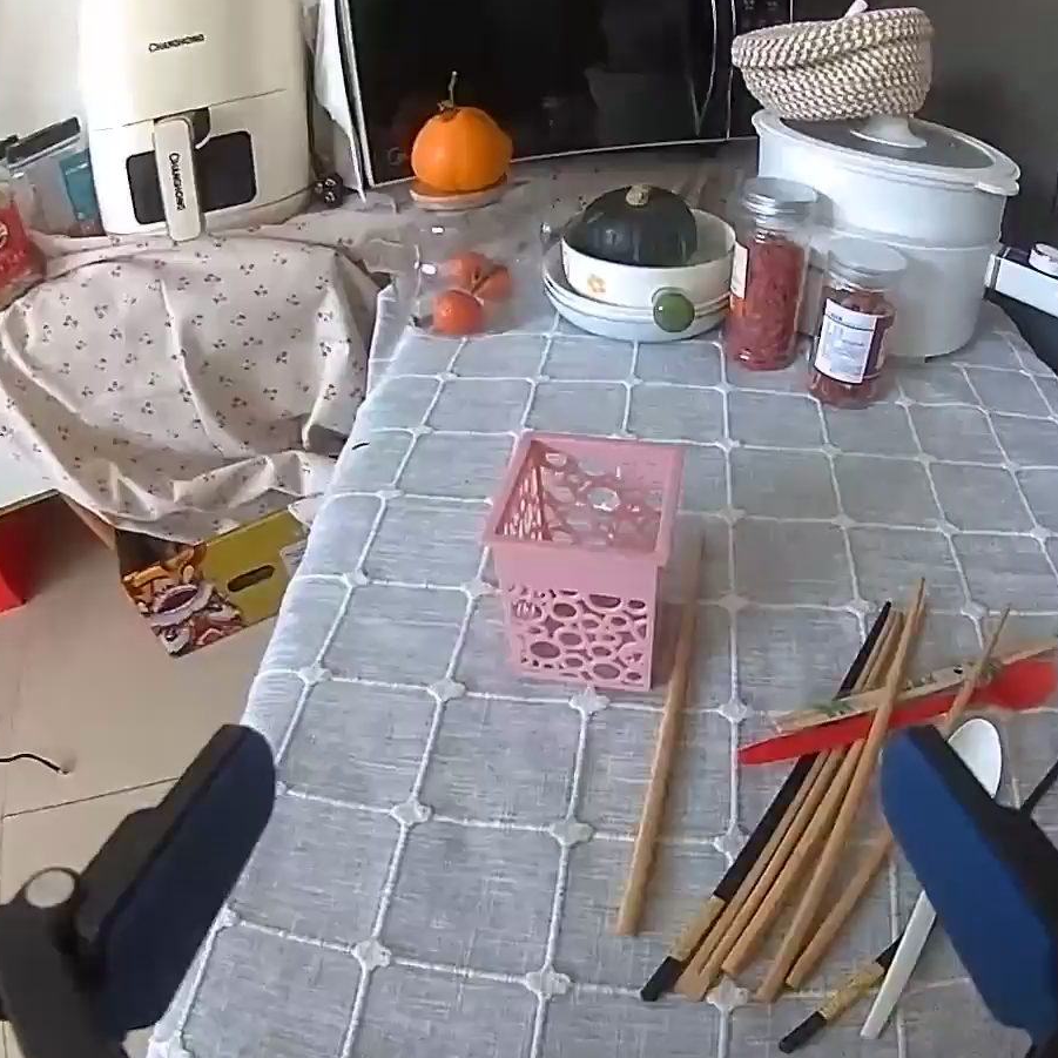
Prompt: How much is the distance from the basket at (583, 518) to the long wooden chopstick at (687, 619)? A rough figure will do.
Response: About 8 cm

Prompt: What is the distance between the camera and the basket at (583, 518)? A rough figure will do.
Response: About 36 cm

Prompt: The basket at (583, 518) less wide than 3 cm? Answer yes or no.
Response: No

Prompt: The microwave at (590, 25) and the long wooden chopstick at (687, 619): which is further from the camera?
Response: The microwave

